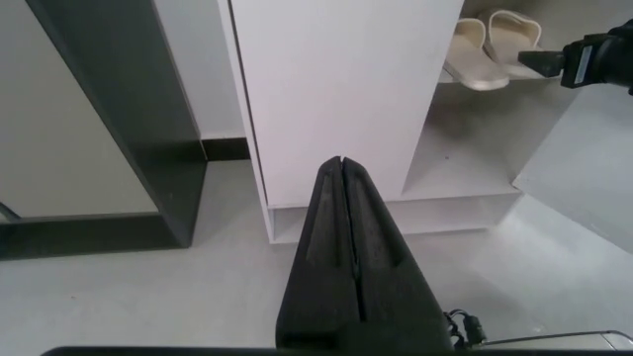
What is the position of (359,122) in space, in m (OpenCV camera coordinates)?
(0.056, -0.078, 0.419)

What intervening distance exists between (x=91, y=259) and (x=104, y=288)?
0.227ft

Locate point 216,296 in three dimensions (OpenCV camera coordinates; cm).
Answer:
(-17.7, 20.1, 57.0)

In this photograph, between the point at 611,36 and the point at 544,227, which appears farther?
the point at 544,227

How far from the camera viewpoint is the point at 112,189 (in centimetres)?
47.3

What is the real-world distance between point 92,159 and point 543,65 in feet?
1.909

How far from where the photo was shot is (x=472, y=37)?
47.6 centimetres

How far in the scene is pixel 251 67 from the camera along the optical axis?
349 millimetres

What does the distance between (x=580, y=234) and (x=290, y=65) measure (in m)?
0.692

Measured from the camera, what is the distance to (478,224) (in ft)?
2.100

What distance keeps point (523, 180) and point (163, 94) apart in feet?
2.045

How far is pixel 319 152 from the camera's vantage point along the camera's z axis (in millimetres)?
454

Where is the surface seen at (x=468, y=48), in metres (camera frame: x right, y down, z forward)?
(0.219, -0.193, 0.465)

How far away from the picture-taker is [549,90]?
1.553 feet

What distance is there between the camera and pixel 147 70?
1.608 feet

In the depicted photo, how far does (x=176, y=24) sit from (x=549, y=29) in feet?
1.933

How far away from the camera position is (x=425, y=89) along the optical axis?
38.8 cm

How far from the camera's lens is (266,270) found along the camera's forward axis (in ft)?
1.971

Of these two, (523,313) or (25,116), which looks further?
(523,313)

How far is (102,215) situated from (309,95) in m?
0.394

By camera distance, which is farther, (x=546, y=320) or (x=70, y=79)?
(x=546, y=320)
